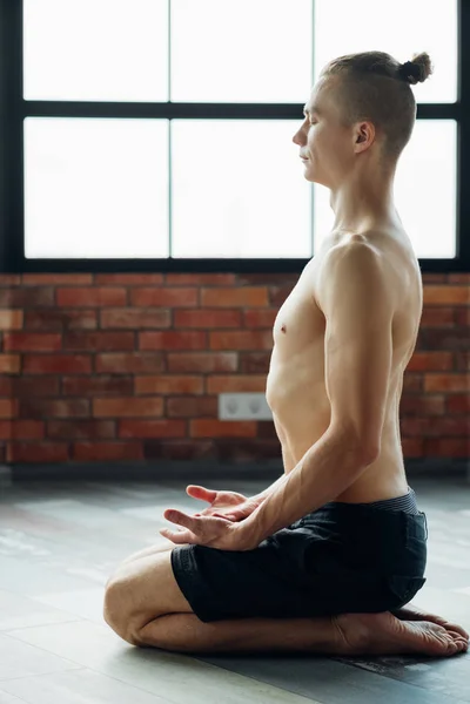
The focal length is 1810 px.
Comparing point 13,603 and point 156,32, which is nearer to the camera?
point 13,603

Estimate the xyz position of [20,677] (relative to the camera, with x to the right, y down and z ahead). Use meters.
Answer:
(-0.39, 0.60, 3.30)

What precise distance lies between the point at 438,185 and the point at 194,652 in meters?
4.46

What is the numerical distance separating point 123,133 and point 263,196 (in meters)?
0.64

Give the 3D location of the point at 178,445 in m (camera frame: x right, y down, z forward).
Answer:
(-0.24, 0.39, 7.47)

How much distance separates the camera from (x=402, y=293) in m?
3.34

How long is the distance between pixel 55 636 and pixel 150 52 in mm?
4060

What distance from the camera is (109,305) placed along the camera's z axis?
7386 millimetres

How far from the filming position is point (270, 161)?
24.7 feet

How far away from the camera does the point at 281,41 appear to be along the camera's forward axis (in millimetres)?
7464

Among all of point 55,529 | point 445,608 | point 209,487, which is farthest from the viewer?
point 209,487

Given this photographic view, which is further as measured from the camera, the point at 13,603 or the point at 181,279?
the point at 181,279

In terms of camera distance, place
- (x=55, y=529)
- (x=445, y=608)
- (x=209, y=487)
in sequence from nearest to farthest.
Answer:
1. (x=445, y=608)
2. (x=55, y=529)
3. (x=209, y=487)

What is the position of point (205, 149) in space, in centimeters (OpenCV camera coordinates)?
(-12, -84, 745)

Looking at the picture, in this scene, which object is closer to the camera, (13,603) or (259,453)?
(13,603)

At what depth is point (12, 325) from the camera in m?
7.34

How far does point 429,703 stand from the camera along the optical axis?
10.2 feet

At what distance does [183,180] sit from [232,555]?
13.7 ft

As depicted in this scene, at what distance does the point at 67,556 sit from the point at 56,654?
4.80 ft

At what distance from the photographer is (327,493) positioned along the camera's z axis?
327 centimetres

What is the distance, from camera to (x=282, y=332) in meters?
3.51

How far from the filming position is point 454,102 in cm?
763

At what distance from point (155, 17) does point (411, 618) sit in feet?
13.9
